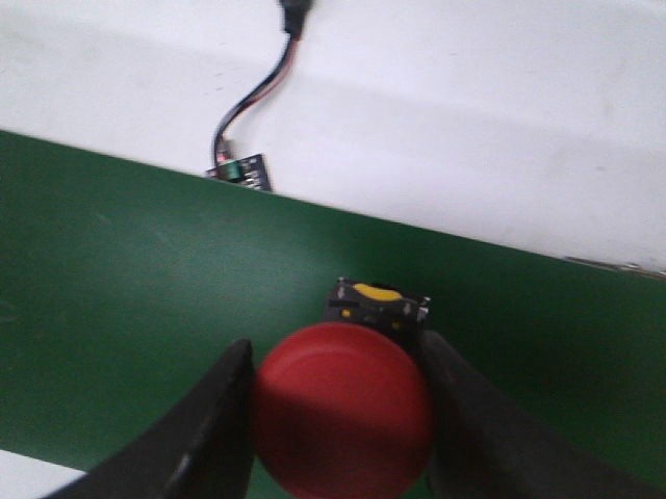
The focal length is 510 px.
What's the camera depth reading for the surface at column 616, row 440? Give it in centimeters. 22.9
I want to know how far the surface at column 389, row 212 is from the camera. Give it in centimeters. 30.2
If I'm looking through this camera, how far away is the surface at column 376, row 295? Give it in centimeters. 11.0
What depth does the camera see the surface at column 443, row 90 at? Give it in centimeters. 30.1
